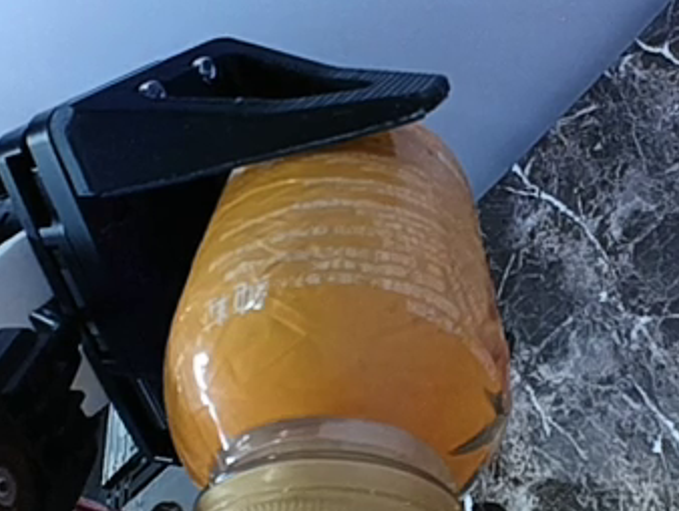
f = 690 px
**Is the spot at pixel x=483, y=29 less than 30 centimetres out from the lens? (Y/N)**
N

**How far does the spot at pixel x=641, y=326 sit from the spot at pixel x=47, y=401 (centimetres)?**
About 40.1 centimetres apart.

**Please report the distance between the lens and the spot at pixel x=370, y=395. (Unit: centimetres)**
I'd estimate 9.8 centimetres.

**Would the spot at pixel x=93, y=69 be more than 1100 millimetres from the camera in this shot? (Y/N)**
N

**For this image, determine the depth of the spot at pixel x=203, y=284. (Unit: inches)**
Roughly 4.5 inches from the viewpoint.

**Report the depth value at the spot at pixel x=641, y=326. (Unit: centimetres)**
The camera is 43.1 centimetres from the spot at pixel x=641, y=326.

